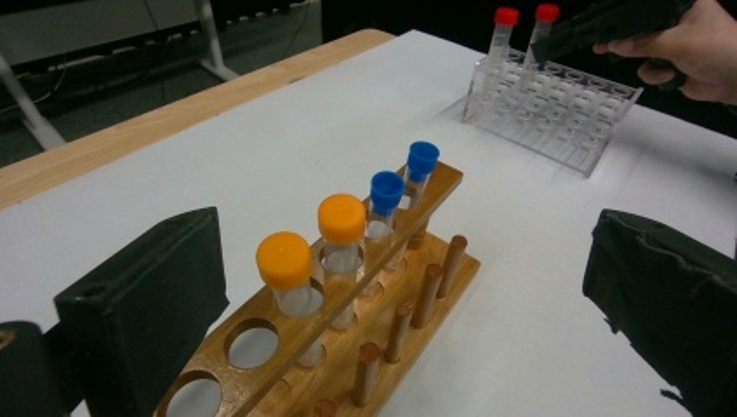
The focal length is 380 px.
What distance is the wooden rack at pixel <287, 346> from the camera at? 16.0 centimeters
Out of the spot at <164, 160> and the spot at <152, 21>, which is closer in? the spot at <164, 160>
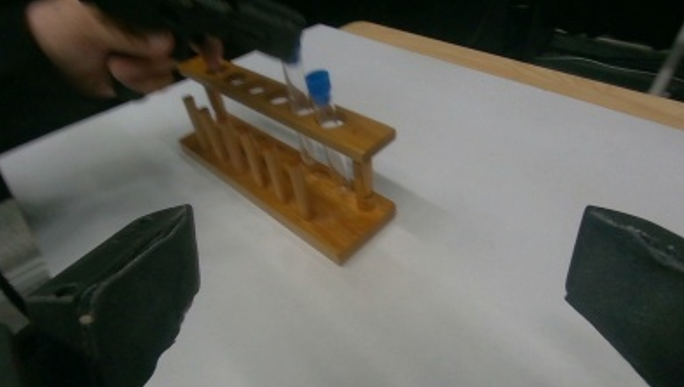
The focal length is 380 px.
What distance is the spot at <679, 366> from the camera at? 6.3 centimeters
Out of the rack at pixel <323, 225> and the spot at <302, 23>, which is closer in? the spot at <302, 23>
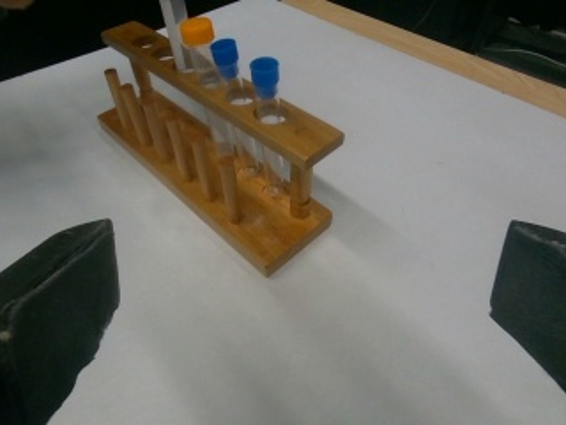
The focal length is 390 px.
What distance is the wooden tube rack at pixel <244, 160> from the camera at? 30.7 centimeters
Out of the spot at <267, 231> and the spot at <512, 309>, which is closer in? the spot at <512, 309>
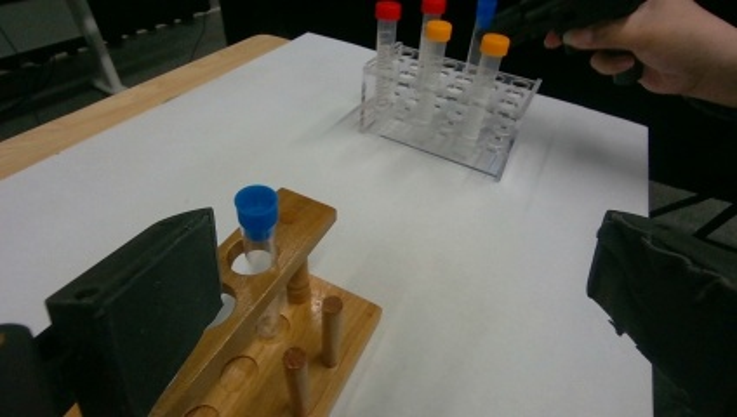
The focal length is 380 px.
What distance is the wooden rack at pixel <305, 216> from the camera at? 19.1 centimeters
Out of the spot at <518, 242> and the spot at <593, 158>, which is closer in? the spot at <518, 242>
